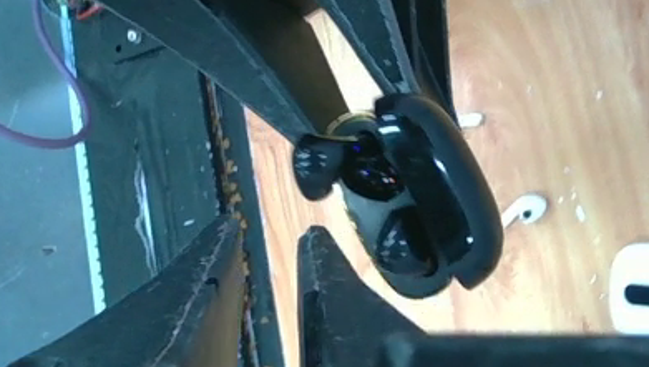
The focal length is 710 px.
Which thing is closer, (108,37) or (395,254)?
(395,254)

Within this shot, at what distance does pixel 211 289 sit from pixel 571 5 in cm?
38.7

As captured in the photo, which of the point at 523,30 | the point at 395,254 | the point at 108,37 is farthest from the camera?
the point at 108,37

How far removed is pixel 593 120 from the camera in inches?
16.69

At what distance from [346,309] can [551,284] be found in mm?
363

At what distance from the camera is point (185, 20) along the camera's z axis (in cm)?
18.5

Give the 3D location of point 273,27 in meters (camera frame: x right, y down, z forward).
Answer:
(-0.016, -0.047, 0.212)

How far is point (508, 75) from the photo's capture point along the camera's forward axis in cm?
44.5

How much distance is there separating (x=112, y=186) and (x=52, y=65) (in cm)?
12.7

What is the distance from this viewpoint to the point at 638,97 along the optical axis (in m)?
0.414

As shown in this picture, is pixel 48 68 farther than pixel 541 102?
Yes

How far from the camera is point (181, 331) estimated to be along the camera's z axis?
8.7 cm

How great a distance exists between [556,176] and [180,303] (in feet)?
1.216

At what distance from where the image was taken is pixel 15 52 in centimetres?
62.0

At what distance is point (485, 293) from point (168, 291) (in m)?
0.369

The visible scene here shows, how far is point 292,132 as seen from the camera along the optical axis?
8.07 inches

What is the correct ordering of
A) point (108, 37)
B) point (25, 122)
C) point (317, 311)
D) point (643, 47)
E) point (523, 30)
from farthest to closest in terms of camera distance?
point (25, 122), point (108, 37), point (523, 30), point (643, 47), point (317, 311)

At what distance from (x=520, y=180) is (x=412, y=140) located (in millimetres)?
280

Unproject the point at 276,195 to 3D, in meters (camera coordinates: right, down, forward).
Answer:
(-0.035, 0.008, 0.509)

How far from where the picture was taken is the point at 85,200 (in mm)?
580

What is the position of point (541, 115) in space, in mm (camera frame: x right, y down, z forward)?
(132, -42, 436)

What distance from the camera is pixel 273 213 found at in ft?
1.675
